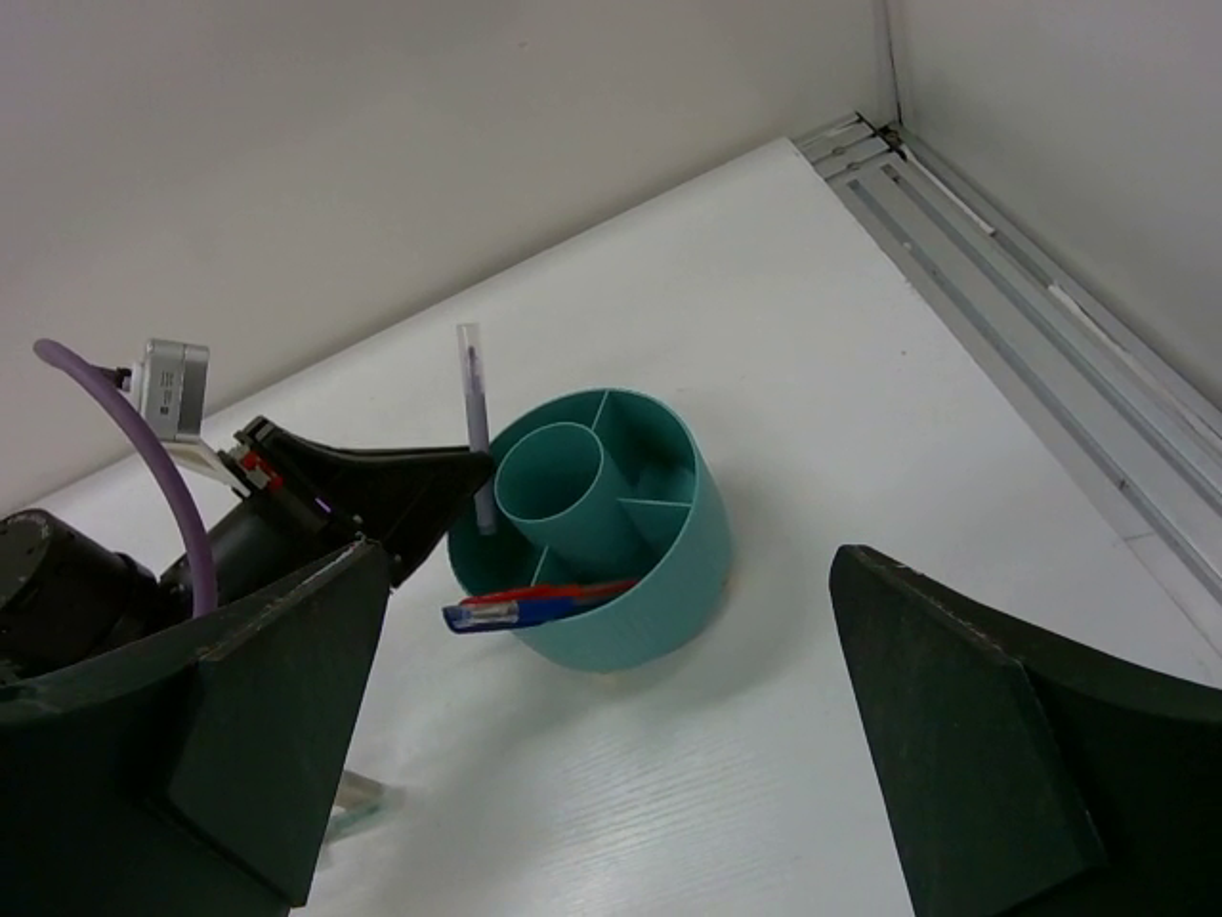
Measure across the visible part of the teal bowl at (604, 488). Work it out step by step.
Physical size ≈ 16.2 cm
Opposite edges: (499, 438), (705, 623)
Size in pixels = √((705 − 499)² + (623 − 438)²) = 277 px
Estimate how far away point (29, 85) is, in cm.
52.7
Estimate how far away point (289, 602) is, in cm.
10.9
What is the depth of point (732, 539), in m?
0.46
